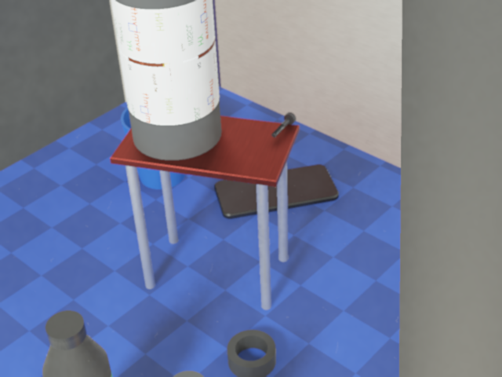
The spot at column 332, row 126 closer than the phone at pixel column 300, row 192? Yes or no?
No
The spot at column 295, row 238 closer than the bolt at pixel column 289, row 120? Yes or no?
No
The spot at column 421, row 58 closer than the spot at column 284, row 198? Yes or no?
Yes
